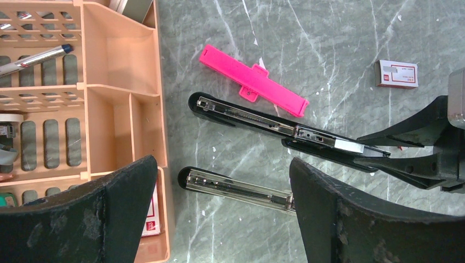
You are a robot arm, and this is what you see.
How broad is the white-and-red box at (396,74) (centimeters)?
About 4.1 centimeters
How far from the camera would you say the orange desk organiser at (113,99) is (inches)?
About 10.2 inches
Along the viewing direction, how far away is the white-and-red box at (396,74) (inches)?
About 14.3 inches
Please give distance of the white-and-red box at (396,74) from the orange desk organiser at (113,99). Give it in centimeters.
About 40.3 centimeters
